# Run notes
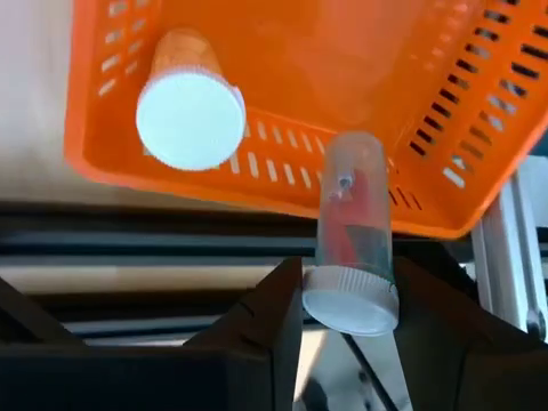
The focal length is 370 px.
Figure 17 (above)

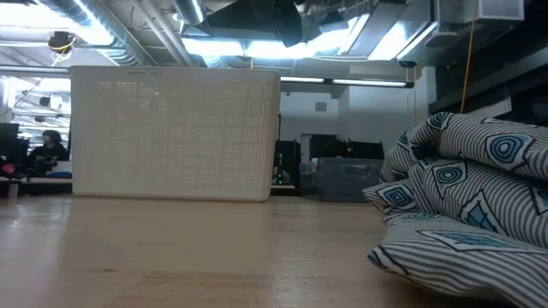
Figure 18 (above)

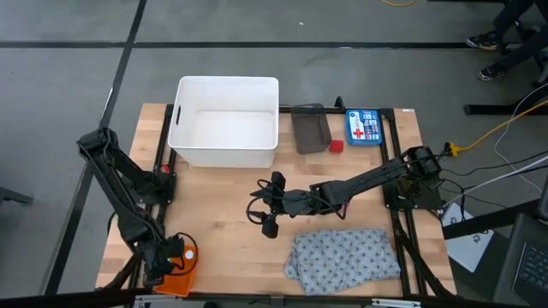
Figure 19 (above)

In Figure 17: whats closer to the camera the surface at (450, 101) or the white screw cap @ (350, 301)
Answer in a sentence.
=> The white screw cap @ (350, 301) is closer to the camera.
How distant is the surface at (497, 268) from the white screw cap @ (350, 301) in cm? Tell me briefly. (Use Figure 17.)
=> Around 11 centimetres, point to point.
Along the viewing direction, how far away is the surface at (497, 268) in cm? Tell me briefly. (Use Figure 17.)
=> 16 centimetres, roughly.
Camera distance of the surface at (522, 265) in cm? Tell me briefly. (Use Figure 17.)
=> Estimated at 16 centimetres.
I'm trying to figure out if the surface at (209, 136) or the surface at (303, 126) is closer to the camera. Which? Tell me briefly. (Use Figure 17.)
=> Should be the surface at (209, 136).
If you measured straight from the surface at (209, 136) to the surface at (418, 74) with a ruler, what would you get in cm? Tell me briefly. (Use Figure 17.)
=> Best guess: 12 centimetres.
